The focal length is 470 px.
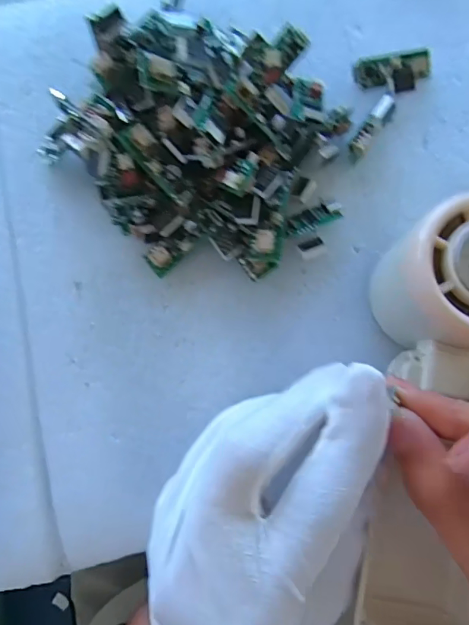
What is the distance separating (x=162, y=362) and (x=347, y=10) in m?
0.205

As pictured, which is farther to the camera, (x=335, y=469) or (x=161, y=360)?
(x=161, y=360)

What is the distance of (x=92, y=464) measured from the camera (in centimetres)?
20.6

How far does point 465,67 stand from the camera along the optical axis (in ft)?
0.800

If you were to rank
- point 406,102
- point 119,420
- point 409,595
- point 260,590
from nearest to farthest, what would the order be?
point 260,590, point 409,595, point 119,420, point 406,102

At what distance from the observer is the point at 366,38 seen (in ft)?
0.795

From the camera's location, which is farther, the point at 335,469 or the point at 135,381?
the point at 135,381

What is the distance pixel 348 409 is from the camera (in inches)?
5.96

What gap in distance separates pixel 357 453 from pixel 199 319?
9.7 centimetres

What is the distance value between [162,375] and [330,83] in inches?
6.55

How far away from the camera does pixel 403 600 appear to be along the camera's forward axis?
0.178 metres

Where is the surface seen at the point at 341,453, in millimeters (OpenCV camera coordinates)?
(34, 45, 148)

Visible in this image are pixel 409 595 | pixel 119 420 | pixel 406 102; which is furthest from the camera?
pixel 406 102

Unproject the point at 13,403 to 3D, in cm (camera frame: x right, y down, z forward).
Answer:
(-9.8, 4.0, 20.8)

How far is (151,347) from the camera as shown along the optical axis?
0.704ft

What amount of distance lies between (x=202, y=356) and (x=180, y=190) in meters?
0.075

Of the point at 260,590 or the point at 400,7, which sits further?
the point at 400,7

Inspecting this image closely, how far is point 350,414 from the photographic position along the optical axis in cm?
15.1

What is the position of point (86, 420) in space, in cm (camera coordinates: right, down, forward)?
(-6.6, 4.8, 20.9)

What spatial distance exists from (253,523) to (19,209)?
175 mm

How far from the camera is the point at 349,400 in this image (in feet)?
0.495

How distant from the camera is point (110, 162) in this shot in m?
0.204

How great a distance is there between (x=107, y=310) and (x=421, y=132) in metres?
0.176
